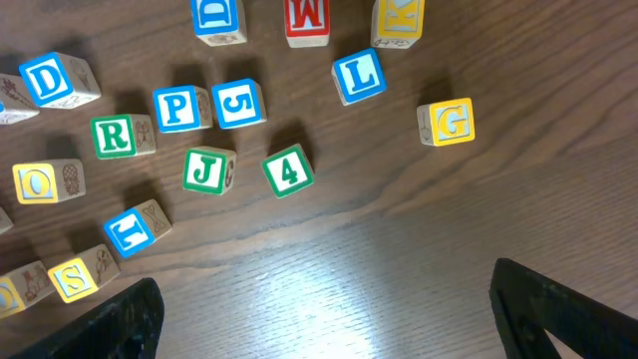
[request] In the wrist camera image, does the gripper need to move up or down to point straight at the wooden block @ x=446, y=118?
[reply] up
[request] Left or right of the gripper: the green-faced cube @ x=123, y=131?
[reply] left
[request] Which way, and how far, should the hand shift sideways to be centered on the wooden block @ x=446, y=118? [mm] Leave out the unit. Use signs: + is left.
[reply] -90
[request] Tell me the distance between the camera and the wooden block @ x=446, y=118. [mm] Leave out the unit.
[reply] 226
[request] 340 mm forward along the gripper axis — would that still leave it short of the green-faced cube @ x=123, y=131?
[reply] No
